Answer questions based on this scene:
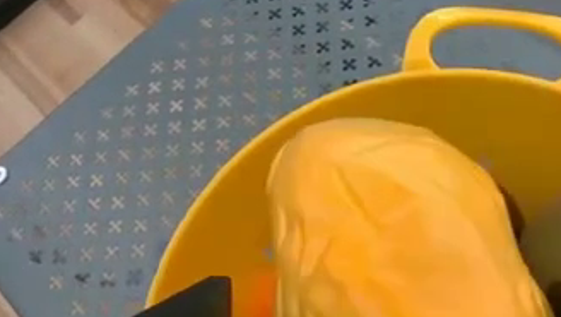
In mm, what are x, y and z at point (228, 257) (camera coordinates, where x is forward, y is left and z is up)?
(164, 15, -29)

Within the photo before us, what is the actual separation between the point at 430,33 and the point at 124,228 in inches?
5.92

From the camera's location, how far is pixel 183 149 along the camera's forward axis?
0.249 metres

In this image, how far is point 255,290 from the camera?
6.71 inches

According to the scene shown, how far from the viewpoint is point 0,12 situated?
547 millimetres

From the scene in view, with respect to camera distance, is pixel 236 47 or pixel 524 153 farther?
pixel 236 47

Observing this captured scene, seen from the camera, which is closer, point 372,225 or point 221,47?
point 372,225

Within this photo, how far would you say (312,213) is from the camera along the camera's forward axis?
101 mm

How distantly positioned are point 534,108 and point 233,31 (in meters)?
0.162

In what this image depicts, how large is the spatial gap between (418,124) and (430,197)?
69 mm

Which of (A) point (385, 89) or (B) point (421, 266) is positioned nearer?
(B) point (421, 266)

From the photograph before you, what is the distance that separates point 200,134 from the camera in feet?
0.823

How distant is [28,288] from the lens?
23.7 centimetres

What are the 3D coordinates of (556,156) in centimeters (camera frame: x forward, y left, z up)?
(15.1, -7.9, 0.1)

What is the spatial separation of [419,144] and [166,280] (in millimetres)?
77

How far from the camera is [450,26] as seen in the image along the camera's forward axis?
157 mm

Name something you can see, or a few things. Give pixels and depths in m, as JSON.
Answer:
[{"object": "large yellow-orange oblong fruit", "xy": [401, 287], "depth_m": 0.088}]

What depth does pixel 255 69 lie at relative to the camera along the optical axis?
10.24 inches
